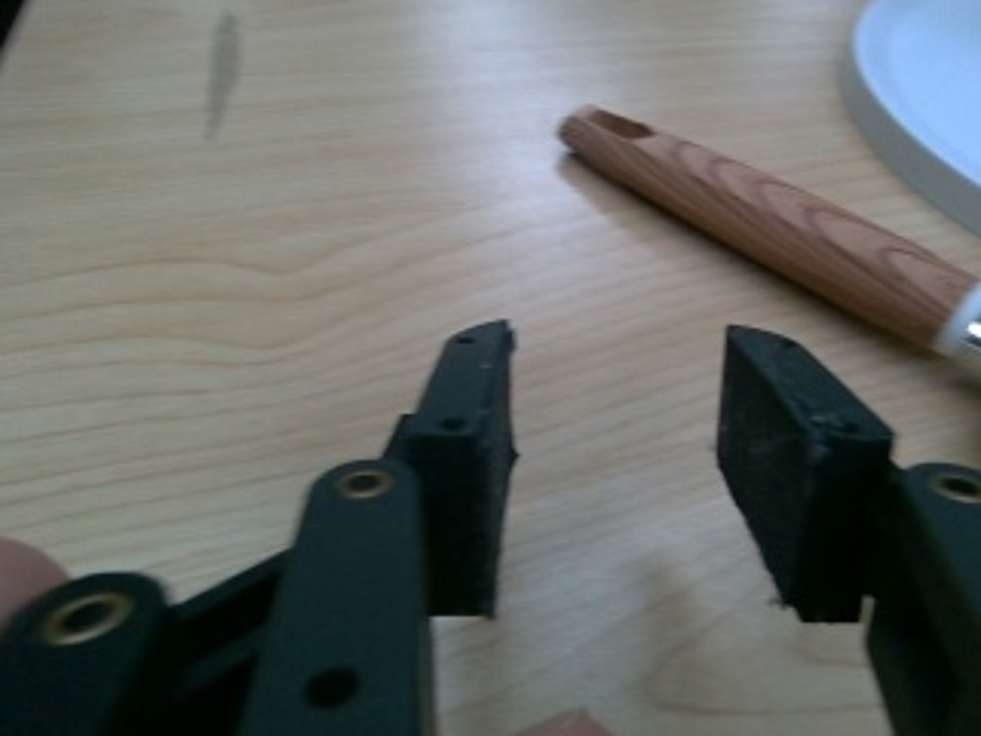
In reality, the wood-grain handle is 19 millimetres wide.
The picture puts the wood-grain handle at a depth of 151 millimetres.
The estimated length of the wood-grain handle is 118 millimetres.
